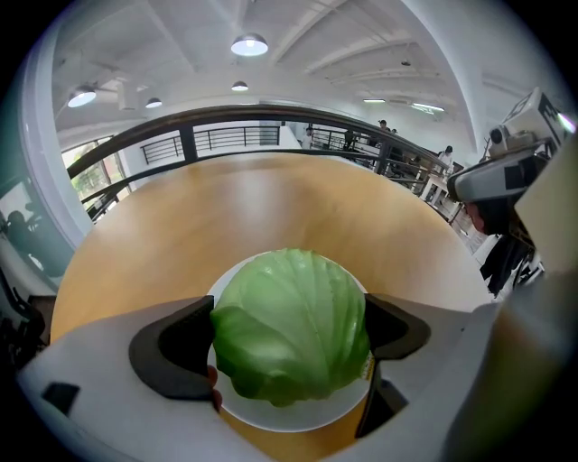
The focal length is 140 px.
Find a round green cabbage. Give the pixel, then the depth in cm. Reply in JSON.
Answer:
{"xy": [298, 303], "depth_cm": 7.8}

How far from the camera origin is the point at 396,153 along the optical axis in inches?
120.49

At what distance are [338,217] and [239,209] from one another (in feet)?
0.561

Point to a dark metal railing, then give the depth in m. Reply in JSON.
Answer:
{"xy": [254, 112], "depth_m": 0.498}

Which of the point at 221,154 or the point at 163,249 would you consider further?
the point at 221,154

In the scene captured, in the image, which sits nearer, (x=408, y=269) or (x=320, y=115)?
(x=408, y=269)

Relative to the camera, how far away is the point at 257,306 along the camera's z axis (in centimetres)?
7.7

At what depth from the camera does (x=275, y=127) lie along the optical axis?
4793 millimetres

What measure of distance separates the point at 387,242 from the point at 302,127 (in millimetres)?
6519

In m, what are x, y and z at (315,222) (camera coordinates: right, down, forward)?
(0.043, -0.012, 0.212)

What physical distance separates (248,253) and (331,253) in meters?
0.103

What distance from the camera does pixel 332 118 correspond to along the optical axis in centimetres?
61.4

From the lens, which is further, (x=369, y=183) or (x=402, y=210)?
(x=369, y=183)

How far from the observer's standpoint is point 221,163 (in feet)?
1.527

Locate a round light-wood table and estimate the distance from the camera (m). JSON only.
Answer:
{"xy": [270, 204], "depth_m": 0.245}

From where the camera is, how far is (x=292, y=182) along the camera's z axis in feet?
1.081

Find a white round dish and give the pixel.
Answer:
[298, 419]

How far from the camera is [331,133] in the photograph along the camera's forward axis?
4.507 metres

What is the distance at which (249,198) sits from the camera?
0.846ft

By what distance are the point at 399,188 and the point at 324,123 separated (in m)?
0.539

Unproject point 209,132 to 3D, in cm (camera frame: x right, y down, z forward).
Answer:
(-308.2, -381.7, 416.7)
